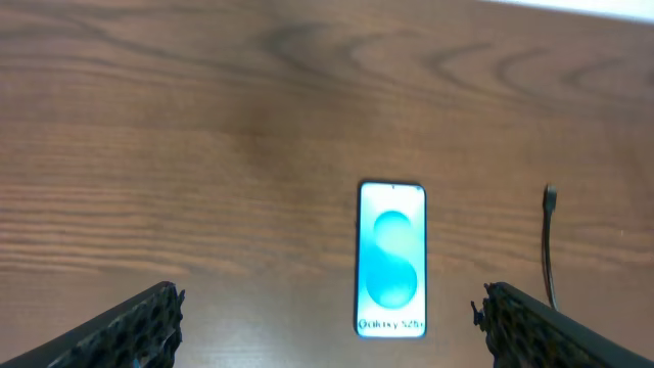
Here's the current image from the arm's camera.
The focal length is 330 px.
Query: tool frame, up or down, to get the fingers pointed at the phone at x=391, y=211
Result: down
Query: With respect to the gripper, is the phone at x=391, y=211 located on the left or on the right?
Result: right
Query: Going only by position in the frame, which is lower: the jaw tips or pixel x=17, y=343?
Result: pixel x=17, y=343
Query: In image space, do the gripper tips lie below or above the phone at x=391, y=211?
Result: below
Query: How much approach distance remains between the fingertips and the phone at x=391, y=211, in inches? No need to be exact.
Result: 9in
